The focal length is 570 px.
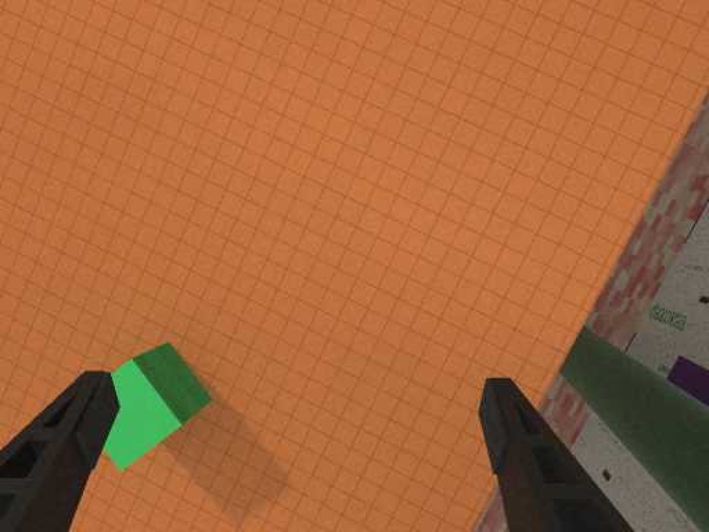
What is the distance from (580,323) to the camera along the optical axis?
27.6cm

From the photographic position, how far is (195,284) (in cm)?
29.9

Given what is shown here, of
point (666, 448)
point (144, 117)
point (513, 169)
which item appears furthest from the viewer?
point (666, 448)

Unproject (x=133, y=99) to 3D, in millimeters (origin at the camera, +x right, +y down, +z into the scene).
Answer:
(-114, -86, 296)

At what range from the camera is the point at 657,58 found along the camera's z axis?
263 millimetres

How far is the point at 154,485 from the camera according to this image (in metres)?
0.31

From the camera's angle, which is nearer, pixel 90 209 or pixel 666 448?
pixel 90 209

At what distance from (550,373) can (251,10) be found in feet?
0.76

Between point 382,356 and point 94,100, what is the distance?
20.0 cm

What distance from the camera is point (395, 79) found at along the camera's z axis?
0.28m

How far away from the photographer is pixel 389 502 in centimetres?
29.4

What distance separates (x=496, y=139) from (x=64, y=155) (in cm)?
22.3

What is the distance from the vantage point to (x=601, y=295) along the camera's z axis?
1.04m

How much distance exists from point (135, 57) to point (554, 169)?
218 millimetres

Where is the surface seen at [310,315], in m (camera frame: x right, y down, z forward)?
(-0.022, 0.025, 0.292)

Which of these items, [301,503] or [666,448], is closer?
[301,503]

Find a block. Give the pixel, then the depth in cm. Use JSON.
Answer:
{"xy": [151, 402], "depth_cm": 26.5}

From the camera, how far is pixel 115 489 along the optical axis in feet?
1.03
